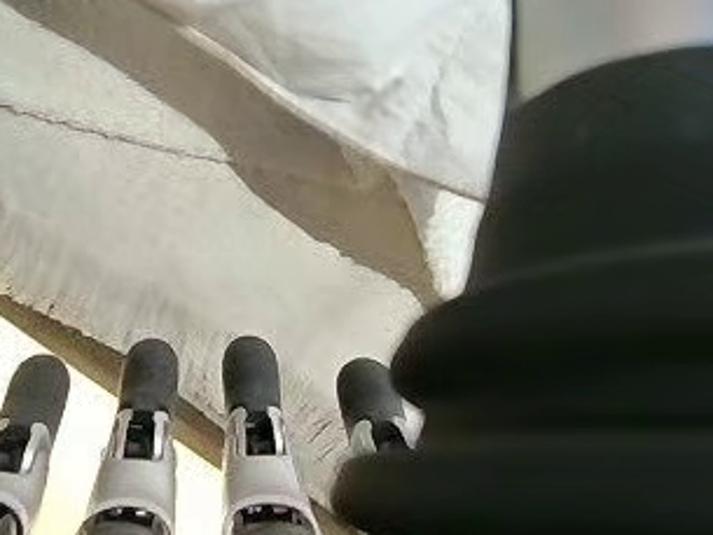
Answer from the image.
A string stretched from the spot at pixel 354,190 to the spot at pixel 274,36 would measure 7.9 cm.
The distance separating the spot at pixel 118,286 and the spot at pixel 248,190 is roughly 7.9 cm.
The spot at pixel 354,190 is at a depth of 33.4 cm.
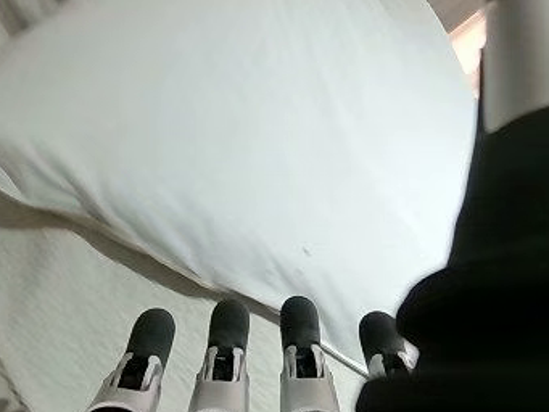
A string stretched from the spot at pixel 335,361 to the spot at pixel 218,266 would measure 12.5 cm.
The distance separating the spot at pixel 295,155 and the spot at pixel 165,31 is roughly 17.6 cm.
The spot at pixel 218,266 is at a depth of 41.3 cm.
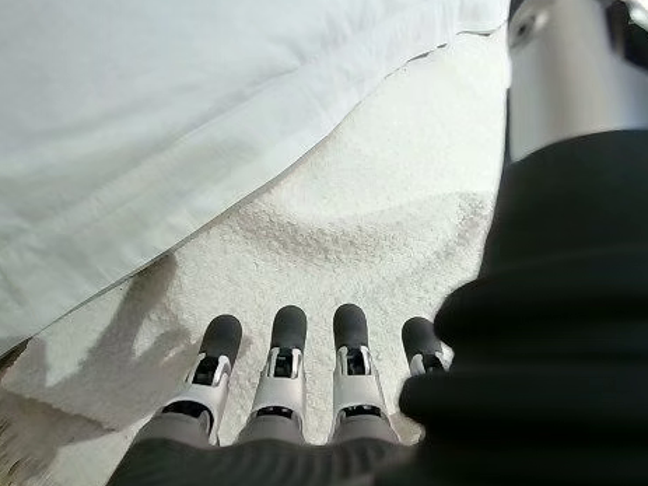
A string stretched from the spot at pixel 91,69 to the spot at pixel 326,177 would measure 14.4 cm.
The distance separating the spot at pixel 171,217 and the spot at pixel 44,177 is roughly 6.7 cm.
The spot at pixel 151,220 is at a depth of 22.5 cm.
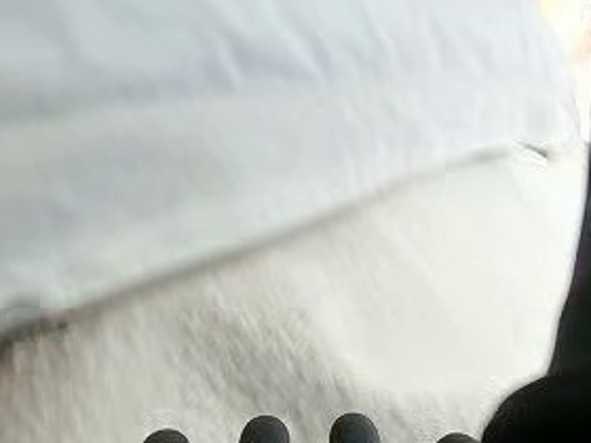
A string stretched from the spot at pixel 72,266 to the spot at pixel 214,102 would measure 7.4 cm.
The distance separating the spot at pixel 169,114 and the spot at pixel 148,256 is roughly 4.6 cm.
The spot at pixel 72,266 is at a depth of 16.7 cm.
